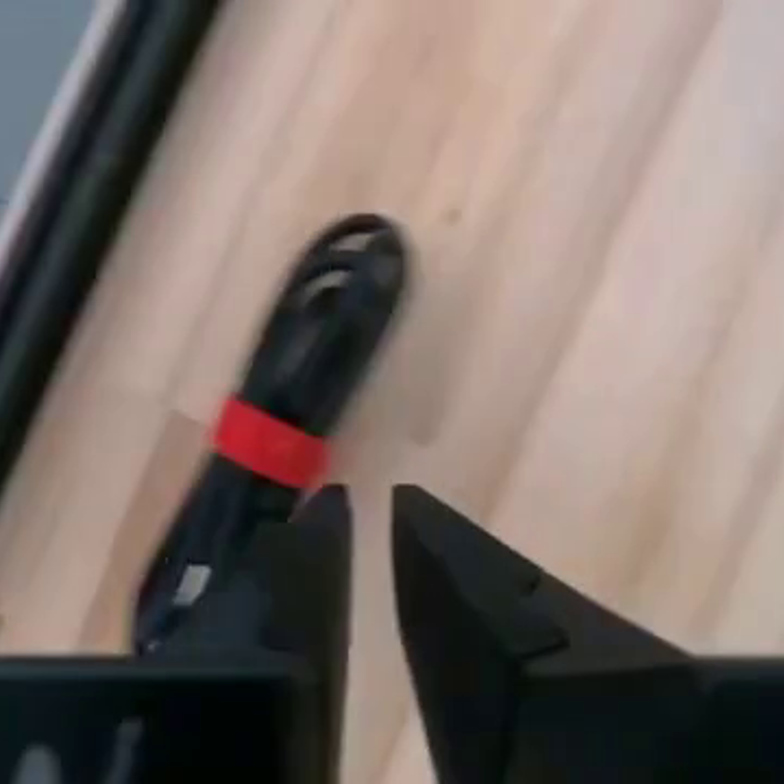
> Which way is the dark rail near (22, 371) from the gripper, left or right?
left
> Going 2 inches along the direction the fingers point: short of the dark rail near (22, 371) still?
yes
